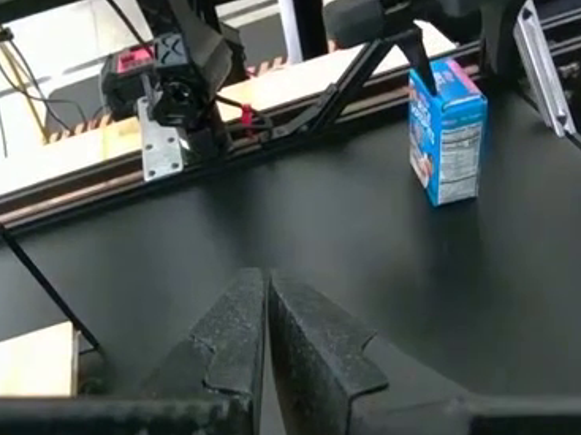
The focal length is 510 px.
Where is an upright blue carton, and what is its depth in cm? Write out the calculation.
Pixel: (447, 133)
Edges: (448, 59), (448, 203)
Span in the image = 203 - 59 = 144 px
Real span ~ 13.6 cm
Depth = focal length * real span / span in the image = 510 * 13.6 / 144 = 48.2 cm
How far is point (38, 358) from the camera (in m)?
0.441
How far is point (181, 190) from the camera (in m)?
0.616
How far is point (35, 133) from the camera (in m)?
2.338
